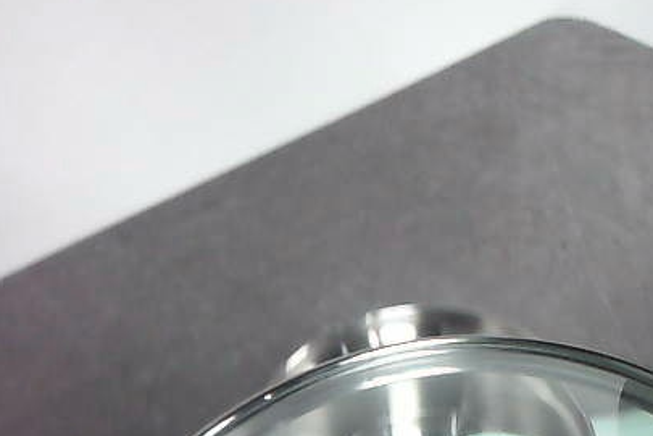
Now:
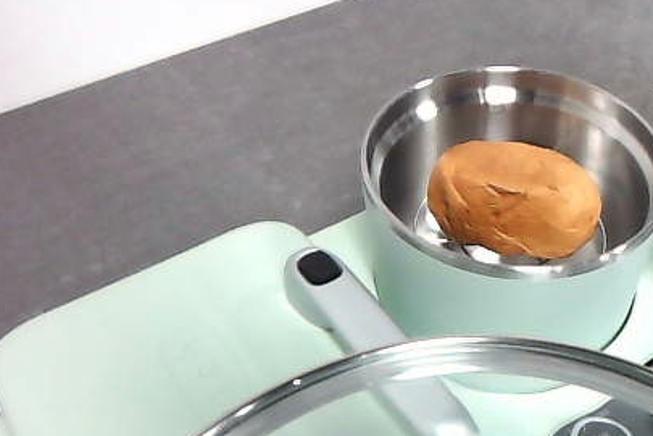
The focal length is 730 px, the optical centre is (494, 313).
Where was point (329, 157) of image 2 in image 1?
[220, 372]
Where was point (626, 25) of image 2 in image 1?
[522, 173]
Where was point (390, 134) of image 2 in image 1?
hidden
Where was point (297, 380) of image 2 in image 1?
moved
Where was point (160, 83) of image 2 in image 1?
[20, 301]
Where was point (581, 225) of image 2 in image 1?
out of view
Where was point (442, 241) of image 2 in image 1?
out of view
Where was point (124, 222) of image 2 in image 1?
out of view
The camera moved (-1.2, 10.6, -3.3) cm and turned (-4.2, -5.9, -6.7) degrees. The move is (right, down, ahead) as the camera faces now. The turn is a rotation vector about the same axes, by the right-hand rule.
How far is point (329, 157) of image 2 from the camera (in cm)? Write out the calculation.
Match in image 1: (220, 372)
Lens distortion: small
With the camera's turn undone = (220, 372) rotated by (4.2, 5.9, 6.7) degrees = (301, 290)
Shift in y = 290 - 157 = 133 px
Pixels from centre = 290 - 313 = -23 px
Depth = (focal length * move down - pixels from centre * move ahead) / shift = (730 * 10.6 - (-23) * (-3.3)) / 133 = (7738 - 75.9) / 133 = 7662.1 / 133 = 57.6 cm
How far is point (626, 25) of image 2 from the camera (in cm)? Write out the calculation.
Match in image 1: (522, 173)
Lens distortion: small
With the camera's turn undone = (522, 173) rotated by (4.2, 5.9, 6.7) degrees = (619, 124)
Shift in y = 124 - 25 = 99 px
Pixels from centre = 124 - 313 = -189 px
Depth = (focal length * move down - pixels from centre * move ahead) / shift = (730 * 10.6 - (-189) * (-3.3)) / 99 = (7738 - 623.7) / 99 = 7114.3 / 99 = 71.9 cm
